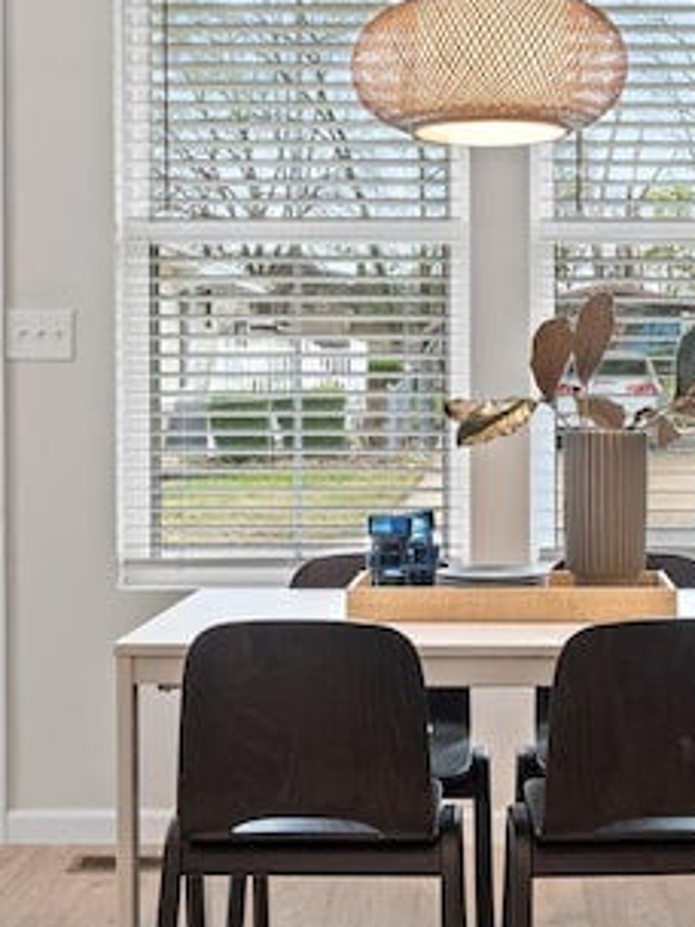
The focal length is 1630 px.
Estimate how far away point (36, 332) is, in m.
4.070
